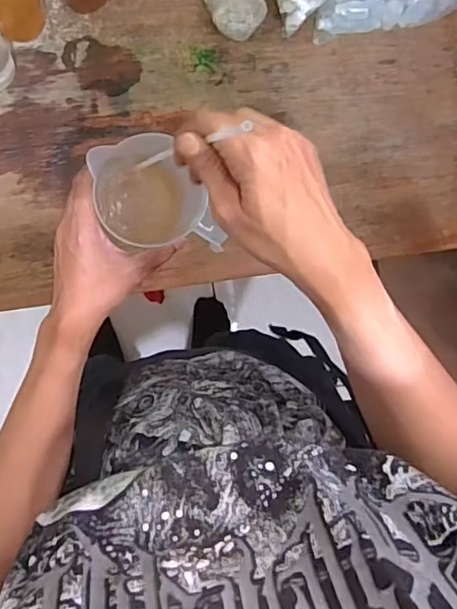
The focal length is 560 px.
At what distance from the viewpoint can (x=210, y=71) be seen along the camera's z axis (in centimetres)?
72.9

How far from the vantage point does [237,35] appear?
0.72 metres

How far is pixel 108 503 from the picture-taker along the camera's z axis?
0.34 metres

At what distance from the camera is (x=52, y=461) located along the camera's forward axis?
0.46 metres

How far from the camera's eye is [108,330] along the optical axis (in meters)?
1.39

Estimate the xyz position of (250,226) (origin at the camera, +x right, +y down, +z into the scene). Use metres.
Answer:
(0.012, -0.054, 0.356)

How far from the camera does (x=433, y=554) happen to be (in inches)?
12.23

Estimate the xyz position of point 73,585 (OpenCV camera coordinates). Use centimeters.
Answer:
(-8.0, 13.4, 29.5)

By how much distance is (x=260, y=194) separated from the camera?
0.34 meters

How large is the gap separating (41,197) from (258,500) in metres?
0.52

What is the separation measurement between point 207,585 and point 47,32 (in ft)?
2.21

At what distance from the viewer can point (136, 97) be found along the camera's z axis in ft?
2.33

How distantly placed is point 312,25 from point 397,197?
0.27 meters

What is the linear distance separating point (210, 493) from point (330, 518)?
0.217 feet

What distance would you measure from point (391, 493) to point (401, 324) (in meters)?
0.11

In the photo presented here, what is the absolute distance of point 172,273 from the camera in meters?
0.73

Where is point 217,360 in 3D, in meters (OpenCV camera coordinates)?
(-0.015, 0.047, 0.567)

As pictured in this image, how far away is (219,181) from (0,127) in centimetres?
46.1
